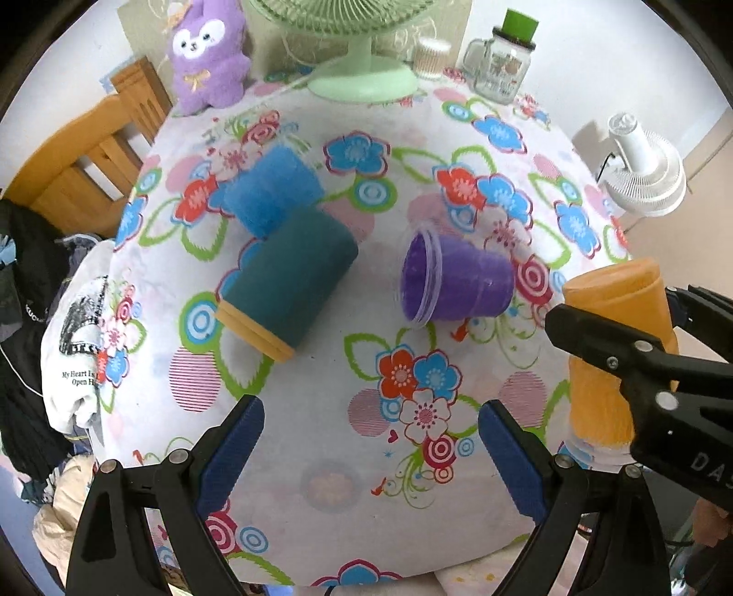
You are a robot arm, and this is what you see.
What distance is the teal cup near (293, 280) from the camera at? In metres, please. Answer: Depth: 0.183 metres.
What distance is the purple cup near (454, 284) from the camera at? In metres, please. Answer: Depth: 0.174 metres.
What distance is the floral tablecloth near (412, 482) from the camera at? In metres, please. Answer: Depth: 0.198 metres.
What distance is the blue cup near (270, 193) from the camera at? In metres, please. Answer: Depth: 0.201 metres.
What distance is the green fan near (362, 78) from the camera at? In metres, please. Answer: Depth: 0.305 metres.
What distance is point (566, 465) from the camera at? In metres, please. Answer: Depth: 0.062 metres.
